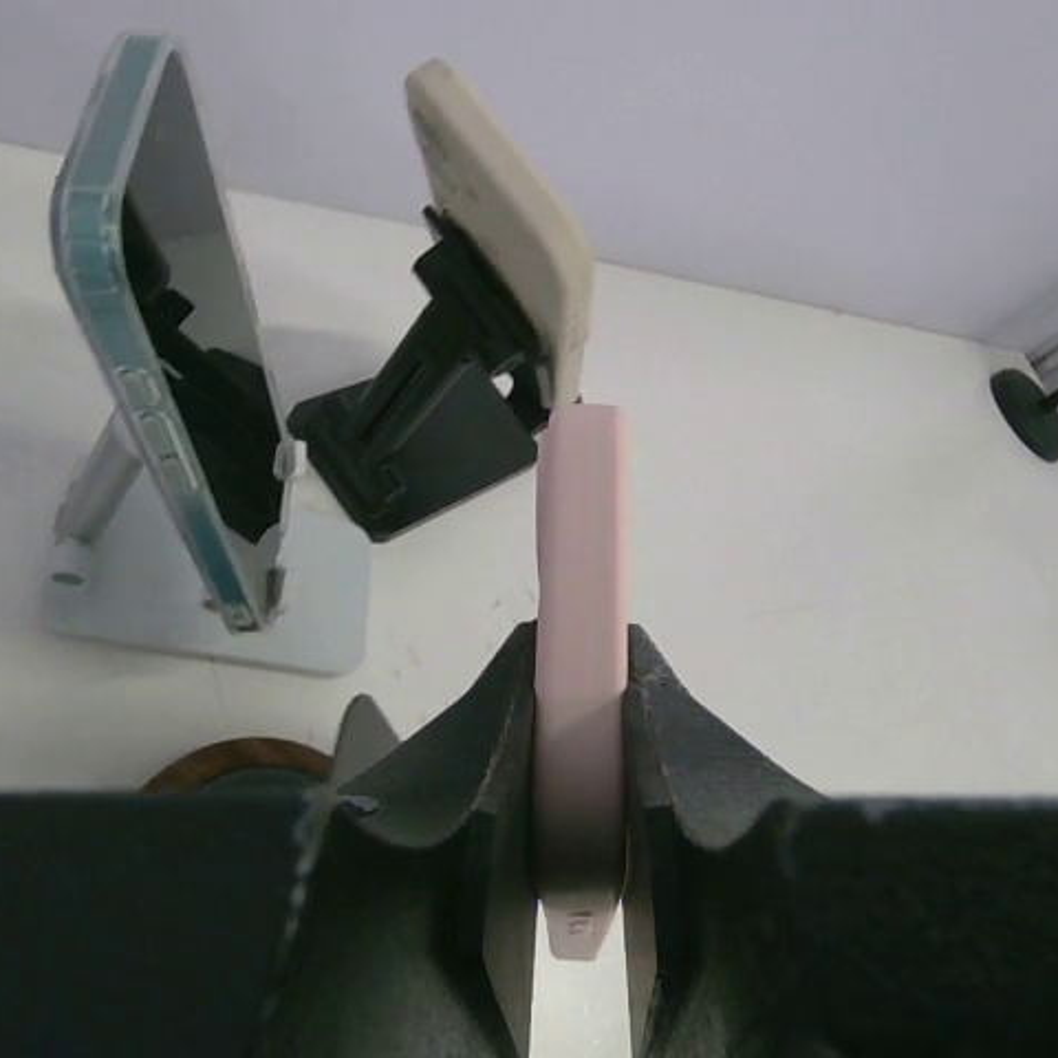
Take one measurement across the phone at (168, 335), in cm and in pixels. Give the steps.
Real size ≈ 14.1 cm
Endpoints: (97, 84), (253, 629)
Size in pixels = √((253 − 97)² + (629 − 84)²) = 567 px
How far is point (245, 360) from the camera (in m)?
0.24
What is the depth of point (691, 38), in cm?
43.9
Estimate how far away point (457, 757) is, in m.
0.09
